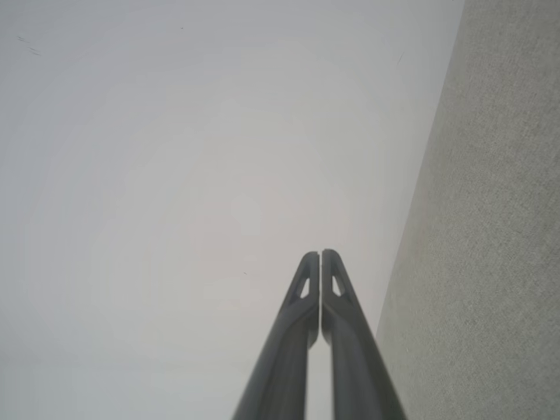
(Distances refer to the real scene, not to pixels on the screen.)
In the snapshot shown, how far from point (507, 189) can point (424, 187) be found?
6.50 inches

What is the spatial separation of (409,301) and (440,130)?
0.743 feet

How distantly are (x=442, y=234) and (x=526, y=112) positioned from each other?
144 millimetres

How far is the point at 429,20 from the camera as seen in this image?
423 millimetres

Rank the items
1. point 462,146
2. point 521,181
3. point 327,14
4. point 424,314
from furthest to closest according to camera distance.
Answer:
point 327,14
point 424,314
point 462,146
point 521,181

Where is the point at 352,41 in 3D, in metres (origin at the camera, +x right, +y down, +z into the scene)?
(0.117, -0.274, 0.450)

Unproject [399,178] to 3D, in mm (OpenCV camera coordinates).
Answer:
(240, -63, 553)

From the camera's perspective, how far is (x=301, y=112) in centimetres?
50.2

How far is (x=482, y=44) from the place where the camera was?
0.217 meters

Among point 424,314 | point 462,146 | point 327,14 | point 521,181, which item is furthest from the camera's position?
point 327,14

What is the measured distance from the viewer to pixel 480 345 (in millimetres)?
202

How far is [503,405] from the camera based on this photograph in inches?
6.92

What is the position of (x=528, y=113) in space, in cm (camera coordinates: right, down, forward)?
(15.3, -6.0, 15.7)

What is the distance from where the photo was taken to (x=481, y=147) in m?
0.209

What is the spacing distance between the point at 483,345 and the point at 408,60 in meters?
0.442

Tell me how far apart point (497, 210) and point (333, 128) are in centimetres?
36.3

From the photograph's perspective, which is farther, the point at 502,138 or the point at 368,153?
the point at 368,153

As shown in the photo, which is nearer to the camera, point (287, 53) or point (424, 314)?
point (424, 314)

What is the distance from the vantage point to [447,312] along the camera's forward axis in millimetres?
258

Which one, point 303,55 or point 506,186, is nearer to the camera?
point 506,186

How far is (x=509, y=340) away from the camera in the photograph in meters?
0.170

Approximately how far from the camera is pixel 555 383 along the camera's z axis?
134 mm
